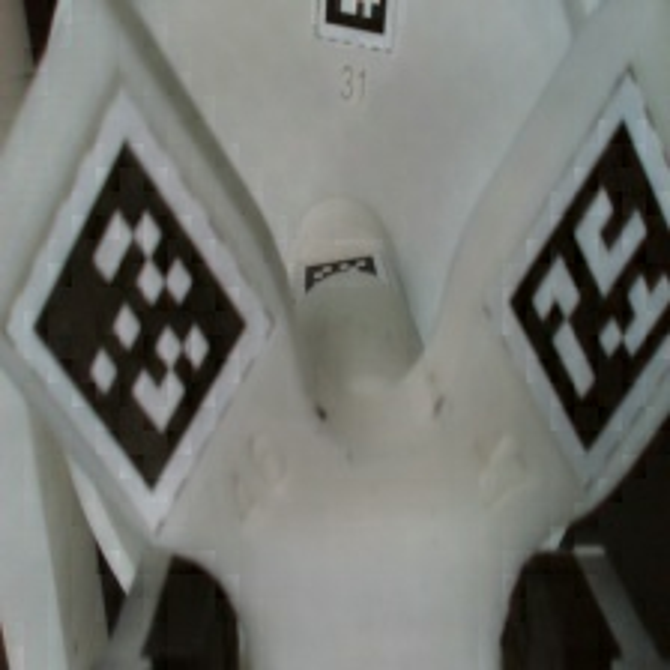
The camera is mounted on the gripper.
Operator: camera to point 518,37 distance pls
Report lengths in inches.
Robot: 6.4 in.
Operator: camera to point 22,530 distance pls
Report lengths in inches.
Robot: 6.3 in.
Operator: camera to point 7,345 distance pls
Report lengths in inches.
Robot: 2.5 in.
